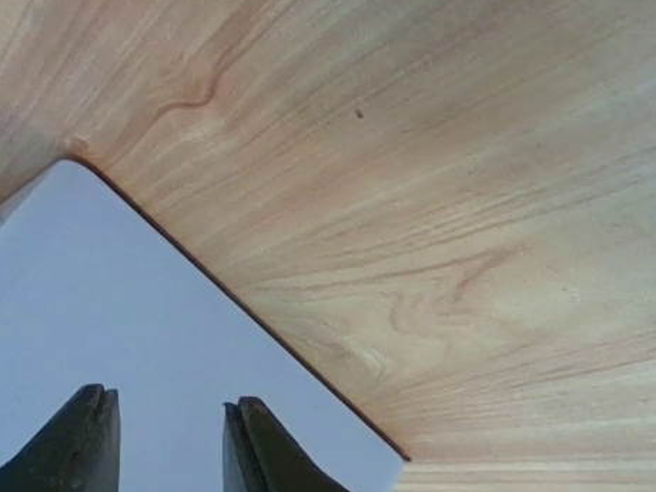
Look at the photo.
Does the camera see pixel (x=345, y=394) from a shorter distance than pixel (x=422, y=224)? Return a boolean.
false

Estimate how far from the lens pixel (x=536, y=213) is. A rough figure will do. Tell me briefly.
17 centimetres or so.

which is nearer, pixel (x=461, y=451) or pixel (x=184, y=72)
Tell me briefly.
That would be pixel (x=184, y=72).

I want to know how far pixel (x=645, y=315) is from the camera. A rough figure will do. Tell me briefly.
18 centimetres from the camera.

Find the distance between pixel (x=586, y=62) and the camera. A rough figure will do. Tell me briefly.
Its depth is about 14 centimetres.

How far do you reckon pixel (x=536, y=213) is from pixel (x=184, y=72)? A rough figure will do. Tell me briefly.
8 centimetres

